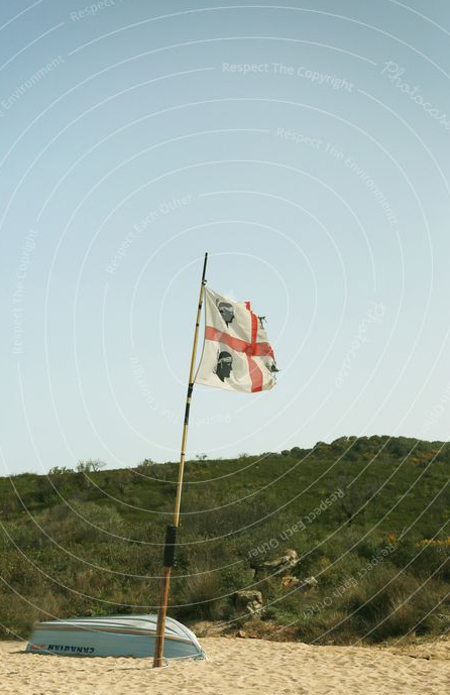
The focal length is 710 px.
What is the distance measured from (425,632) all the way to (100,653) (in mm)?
7236

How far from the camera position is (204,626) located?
1866 cm

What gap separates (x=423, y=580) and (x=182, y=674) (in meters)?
8.59

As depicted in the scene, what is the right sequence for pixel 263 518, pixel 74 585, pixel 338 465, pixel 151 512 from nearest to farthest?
pixel 74 585 → pixel 263 518 → pixel 151 512 → pixel 338 465

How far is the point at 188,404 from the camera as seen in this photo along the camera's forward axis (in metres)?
12.6

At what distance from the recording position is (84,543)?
2621 cm

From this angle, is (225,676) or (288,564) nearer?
(225,676)

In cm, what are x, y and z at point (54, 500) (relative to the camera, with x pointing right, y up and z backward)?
(-840, -759, -3516)

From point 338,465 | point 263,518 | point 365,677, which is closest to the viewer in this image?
point 365,677

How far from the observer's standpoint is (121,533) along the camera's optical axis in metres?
26.8

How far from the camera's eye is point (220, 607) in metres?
19.3

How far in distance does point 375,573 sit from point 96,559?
9309mm

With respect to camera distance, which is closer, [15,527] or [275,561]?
[275,561]

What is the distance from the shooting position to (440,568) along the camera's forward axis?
1865 cm

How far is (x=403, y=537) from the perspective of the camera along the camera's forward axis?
2321 cm

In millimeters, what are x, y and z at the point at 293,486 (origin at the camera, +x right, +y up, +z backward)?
(3346, -6856, -34990)

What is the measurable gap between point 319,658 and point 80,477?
94.6ft

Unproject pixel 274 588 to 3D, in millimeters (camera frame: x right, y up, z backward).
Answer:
(1391, -6726, -19847)

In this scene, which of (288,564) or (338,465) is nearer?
(288,564)

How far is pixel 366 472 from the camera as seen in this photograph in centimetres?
3709

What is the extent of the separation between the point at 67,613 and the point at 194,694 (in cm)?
964

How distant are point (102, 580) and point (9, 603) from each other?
302 centimetres

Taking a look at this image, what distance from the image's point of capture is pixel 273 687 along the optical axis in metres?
11.3
